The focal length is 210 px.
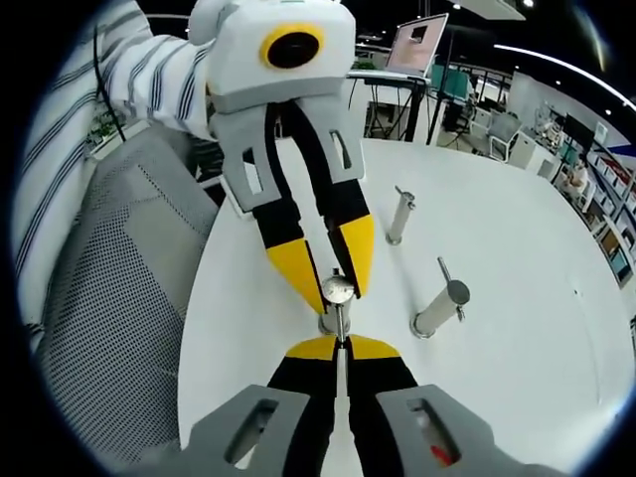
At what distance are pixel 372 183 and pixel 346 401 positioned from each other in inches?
11.59

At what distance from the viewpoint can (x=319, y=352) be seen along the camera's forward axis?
8.9cm

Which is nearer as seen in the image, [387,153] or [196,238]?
[196,238]

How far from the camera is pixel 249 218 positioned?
256 millimetres

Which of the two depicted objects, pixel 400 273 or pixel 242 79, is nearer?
pixel 242 79

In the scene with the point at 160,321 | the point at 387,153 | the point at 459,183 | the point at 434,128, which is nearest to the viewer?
the point at 160,321

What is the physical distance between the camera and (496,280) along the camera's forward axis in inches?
7.93

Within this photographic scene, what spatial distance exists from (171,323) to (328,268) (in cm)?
18.6

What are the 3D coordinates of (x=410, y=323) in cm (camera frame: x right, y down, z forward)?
(7.0, 7.1, 17.0)

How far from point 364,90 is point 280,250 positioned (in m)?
1.91

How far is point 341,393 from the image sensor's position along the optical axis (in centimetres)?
13.0

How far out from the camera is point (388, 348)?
93mm

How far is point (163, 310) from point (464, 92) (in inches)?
77.95

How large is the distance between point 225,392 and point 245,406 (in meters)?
0.12

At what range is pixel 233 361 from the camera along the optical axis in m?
0.14

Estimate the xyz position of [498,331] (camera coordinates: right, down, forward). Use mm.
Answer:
(177, 94, 158)

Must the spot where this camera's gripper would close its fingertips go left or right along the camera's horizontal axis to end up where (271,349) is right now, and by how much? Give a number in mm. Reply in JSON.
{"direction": "left", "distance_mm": 53}

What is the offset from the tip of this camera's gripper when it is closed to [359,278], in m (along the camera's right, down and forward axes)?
(0.012, -0.041, -0.004)

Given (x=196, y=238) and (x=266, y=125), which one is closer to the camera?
(x=266, y=125)

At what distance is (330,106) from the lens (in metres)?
0.11

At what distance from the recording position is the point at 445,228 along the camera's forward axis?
10.23 inches

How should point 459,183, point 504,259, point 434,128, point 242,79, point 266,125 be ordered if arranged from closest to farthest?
1. point 242,79
2. point 266,125
3. point 504,259
4. point 459,183
5. point 434,128

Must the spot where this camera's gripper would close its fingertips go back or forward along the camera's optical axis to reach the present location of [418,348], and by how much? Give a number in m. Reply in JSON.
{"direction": "forward", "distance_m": 0.029}

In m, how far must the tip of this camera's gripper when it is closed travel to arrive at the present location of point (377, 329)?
0.06

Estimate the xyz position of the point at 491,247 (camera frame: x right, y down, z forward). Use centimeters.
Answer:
(22.7, 0.6, 23.8)

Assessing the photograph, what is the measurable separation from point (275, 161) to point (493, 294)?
25.7 cm

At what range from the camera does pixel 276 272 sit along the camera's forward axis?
0.20 meters
